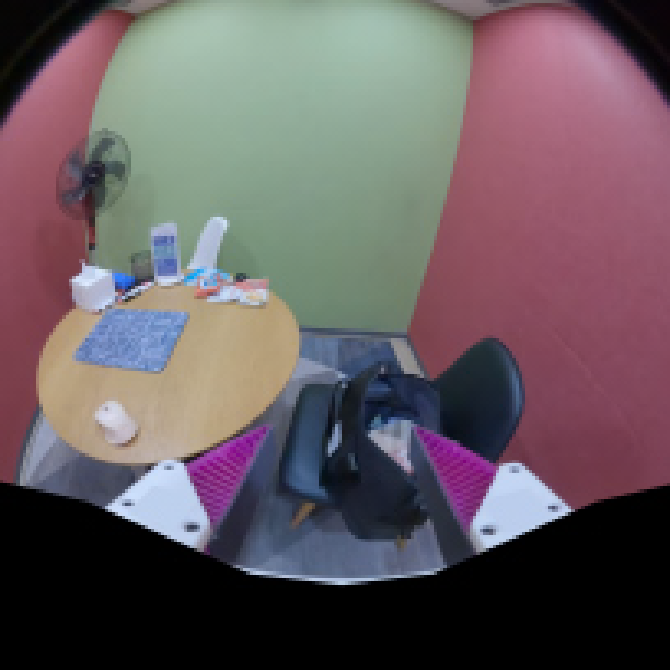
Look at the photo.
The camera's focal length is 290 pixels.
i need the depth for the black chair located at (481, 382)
70.9 centimeters
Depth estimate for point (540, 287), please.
90.3 centimeters
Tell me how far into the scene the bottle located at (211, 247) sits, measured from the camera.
118.6 centimeters
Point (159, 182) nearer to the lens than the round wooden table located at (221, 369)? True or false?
false
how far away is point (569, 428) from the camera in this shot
71.4 centimeters
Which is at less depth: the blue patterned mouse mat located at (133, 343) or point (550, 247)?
the blue patterned mouse mat located at (133, 343)
